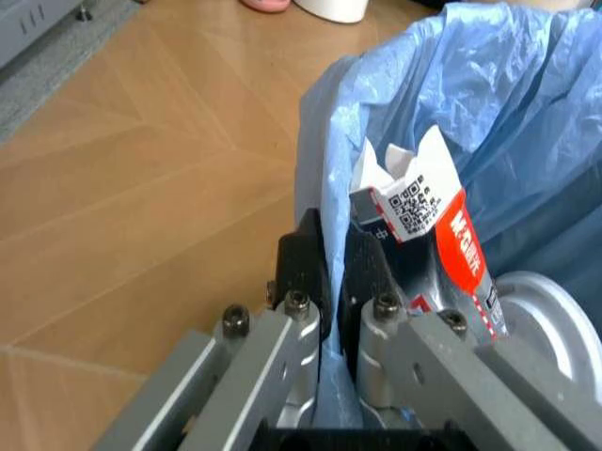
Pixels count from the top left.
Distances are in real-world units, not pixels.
<question>Between the spot at pixel (x=215, y=245) and the spot at pixel (x=38, y=204), what's the distance?</question>
<answer>Straight line: 11.7 inches.</answer>
<question>ok so the spot at pixel (x=309, y=38) and the spot at pixel (x=215, y=245), which one is further away from the camera in this shot</question>
<answer>The spot at pixel (x=309, y=38) is the more distant one.</answer>
<question>the depth at the spot at pixel (x=38, y=204)?</question>
<answer>It's about 19.7 inches away.</answer>
<question>distance camera the spot at pixel (x=46, y=382)</question>
<answer>Depth: 15.0 inches.</answer>
